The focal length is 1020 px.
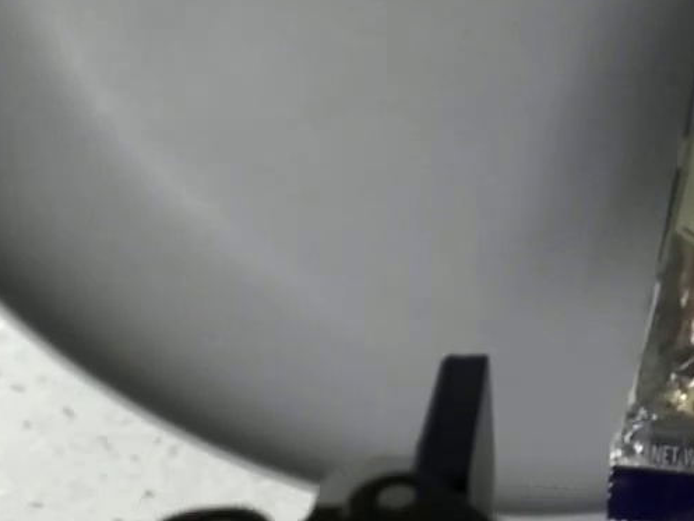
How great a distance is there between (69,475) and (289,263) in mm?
76

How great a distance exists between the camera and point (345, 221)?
21.1 centimetres

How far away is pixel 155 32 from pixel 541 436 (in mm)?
113

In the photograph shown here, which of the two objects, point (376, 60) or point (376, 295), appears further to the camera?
point (376, 295)

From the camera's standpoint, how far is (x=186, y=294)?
218 millimetres

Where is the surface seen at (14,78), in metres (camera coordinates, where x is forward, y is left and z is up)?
(0.204, 0.059, 0.033)

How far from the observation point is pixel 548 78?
0.638ft

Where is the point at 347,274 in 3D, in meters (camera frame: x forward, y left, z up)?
(0.216, 0.000, -0.003)

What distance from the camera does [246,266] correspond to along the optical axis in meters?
0.217

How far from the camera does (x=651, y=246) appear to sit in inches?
8.14

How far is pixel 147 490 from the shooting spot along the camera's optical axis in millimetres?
248

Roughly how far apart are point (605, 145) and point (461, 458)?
9.5 cm

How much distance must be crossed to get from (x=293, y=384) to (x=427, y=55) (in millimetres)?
75

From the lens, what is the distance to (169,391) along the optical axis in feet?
0.719

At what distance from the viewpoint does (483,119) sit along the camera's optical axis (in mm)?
199

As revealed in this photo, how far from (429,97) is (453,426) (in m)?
0.085

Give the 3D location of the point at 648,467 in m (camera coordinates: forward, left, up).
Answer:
(0.208, -0.063, -0.044)

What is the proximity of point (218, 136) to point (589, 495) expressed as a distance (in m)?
0.109

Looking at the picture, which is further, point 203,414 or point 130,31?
point 203,414

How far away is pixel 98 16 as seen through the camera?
199 mm

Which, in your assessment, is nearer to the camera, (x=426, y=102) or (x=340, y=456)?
(x=426, y=102)
